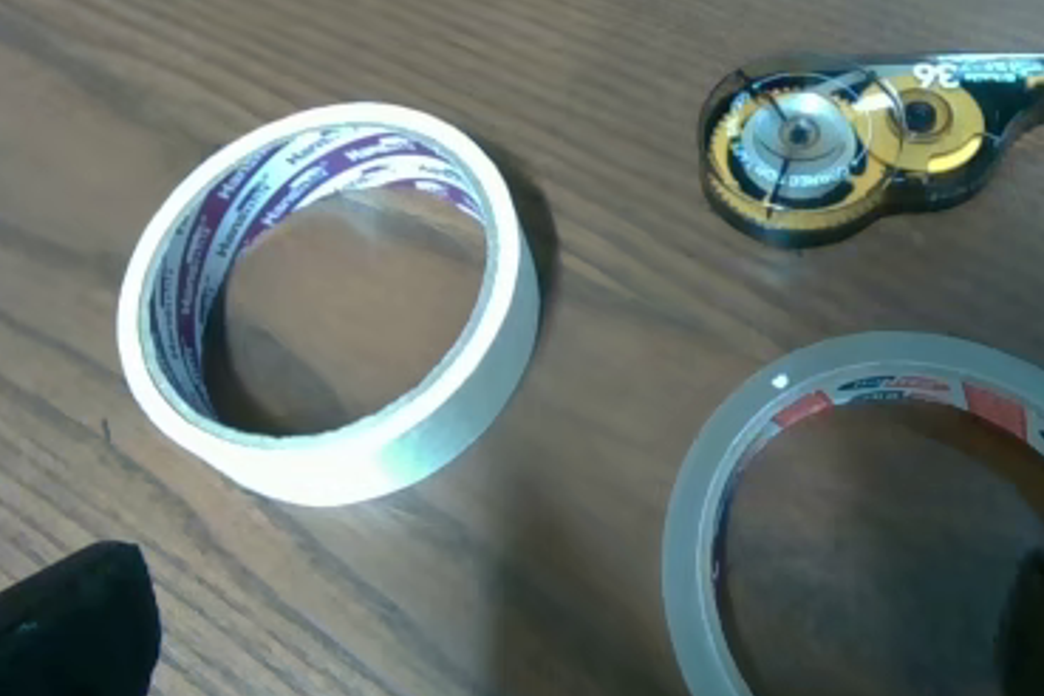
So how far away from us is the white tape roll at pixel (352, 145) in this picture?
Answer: 0.227 meters.
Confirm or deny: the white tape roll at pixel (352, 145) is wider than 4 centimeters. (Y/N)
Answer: Y.
